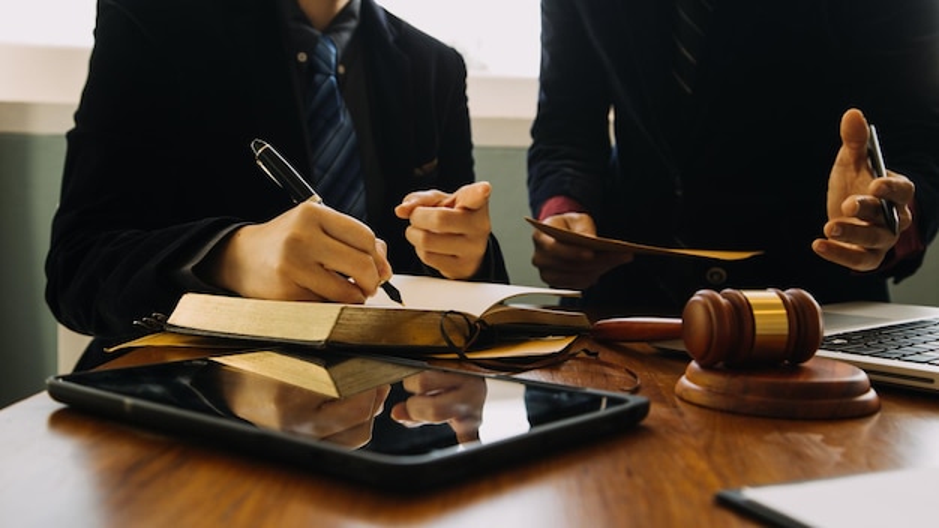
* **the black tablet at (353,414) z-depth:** 549 mm
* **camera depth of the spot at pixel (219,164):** 1044 mm
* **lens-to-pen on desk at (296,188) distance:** 863 mm
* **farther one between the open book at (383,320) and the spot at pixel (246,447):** the open book at (383,320)
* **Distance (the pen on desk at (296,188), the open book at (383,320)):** 198 mm
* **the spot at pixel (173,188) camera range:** 1015 mm
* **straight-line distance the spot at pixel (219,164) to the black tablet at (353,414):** 536 mm
